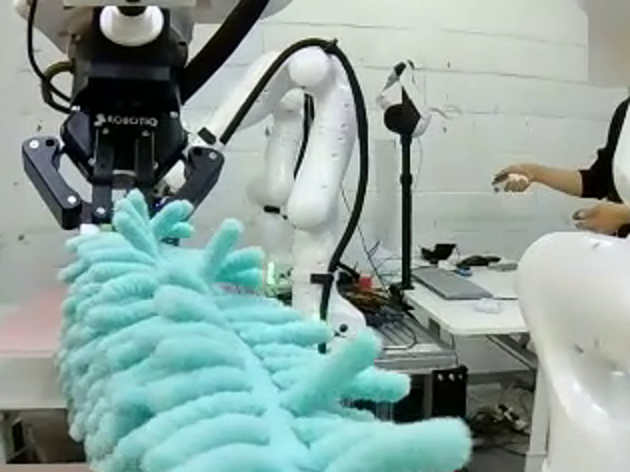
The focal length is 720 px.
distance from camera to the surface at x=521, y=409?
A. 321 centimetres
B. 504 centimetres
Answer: A.
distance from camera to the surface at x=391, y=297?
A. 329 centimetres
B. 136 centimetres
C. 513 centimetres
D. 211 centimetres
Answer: D.
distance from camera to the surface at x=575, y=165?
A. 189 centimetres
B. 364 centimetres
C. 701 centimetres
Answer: B.
